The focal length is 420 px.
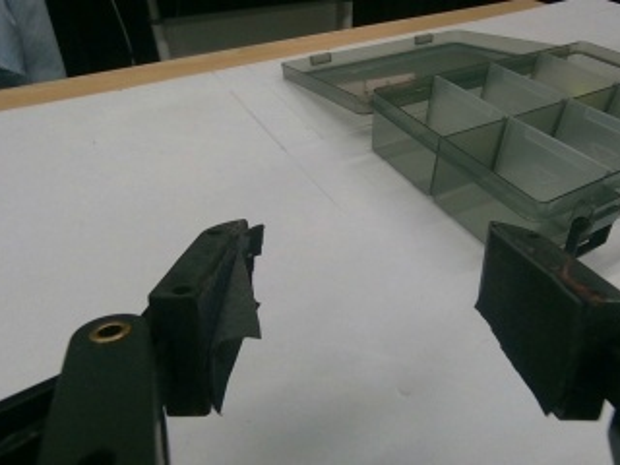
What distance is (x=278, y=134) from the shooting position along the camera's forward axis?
29.8cm

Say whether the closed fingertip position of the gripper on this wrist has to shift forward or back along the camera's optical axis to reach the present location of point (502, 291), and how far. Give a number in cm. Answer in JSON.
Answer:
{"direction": "back", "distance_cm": 2.3}

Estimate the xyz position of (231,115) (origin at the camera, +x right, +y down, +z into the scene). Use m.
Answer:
(-0.059, -0.089, 0.321)

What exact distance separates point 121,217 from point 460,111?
8.24 inches

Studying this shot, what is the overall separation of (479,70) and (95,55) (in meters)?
1.55

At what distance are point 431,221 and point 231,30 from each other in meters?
1.62

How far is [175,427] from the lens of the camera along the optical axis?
0.15m

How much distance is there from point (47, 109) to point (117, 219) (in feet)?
0.56

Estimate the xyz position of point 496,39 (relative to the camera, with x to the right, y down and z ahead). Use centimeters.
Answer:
(20.1, -20.7, 44.2)

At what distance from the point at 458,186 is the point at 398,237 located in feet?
0.13

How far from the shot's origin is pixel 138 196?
0.25m

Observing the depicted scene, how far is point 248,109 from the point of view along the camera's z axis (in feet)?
1.08

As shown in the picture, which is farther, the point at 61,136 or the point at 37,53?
the point at 37,53

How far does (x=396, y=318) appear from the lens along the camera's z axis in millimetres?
180

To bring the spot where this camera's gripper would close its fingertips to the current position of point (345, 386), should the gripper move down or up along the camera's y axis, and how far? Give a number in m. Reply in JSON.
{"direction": "down", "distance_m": 0.050}

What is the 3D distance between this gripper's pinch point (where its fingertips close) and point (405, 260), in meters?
0.10

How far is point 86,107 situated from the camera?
336mm

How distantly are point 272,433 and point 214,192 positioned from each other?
14.6cm

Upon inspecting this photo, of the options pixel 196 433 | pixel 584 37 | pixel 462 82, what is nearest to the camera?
pixel 196 433

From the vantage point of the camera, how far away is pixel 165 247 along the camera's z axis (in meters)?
0.22

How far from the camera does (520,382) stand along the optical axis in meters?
0.16

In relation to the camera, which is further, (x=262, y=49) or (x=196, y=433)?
(x=262, y=49)

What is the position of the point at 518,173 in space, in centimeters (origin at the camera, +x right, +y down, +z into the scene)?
(11.7, -3.3, 23.1)

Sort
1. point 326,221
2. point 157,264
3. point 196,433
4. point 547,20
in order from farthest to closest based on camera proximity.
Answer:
point 547,20 > point 326,221 > point 157,264 > point 196,433

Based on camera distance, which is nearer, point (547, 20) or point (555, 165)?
point (555, 165)

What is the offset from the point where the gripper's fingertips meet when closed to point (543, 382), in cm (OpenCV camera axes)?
(2.9, 2.0, -3.7)

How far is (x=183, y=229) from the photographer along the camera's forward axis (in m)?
0.23
